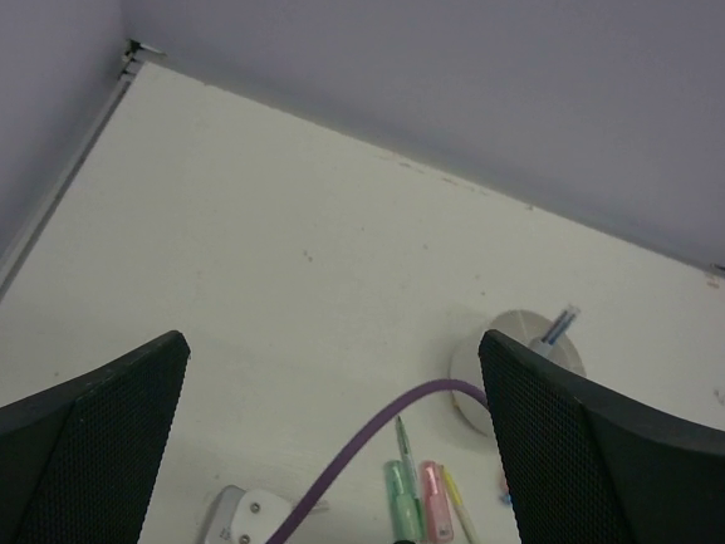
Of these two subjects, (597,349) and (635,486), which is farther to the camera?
(597,349)

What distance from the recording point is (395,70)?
2.362 ft

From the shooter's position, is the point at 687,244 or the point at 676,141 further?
the point at 687,244

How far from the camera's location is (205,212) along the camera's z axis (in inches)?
24.93

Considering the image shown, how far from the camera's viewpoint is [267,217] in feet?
2.166

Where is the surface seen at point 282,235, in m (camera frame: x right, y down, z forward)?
(-0.108, -0.049, 0.655)

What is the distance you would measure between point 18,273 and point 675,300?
3.244 feet

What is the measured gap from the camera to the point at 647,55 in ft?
2.124

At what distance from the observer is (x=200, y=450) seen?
0.498m

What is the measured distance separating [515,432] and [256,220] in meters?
0.575

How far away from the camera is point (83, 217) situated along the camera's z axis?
574 mm

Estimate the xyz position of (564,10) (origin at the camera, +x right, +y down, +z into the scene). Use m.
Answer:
(0.252, -0.325, 0.615)

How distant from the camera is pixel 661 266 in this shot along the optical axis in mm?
896

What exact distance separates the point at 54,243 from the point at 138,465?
0.531 m

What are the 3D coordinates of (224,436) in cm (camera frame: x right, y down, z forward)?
(-14.6, 17.4, 51.1)

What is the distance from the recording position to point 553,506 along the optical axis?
0.319ft

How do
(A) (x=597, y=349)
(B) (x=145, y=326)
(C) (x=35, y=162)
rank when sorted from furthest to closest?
(A) (x=597, y=349), (C) (x=35, y=162), (B) (x=145, y=326)

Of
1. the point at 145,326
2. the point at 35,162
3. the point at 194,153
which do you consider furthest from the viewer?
the point at 194,153

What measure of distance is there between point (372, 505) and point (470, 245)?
40.9 centimetres

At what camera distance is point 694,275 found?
0.916 meters

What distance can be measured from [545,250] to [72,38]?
73.5 centimetres

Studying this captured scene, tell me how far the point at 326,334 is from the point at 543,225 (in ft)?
1.481

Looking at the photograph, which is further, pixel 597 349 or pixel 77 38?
pixel 597 349
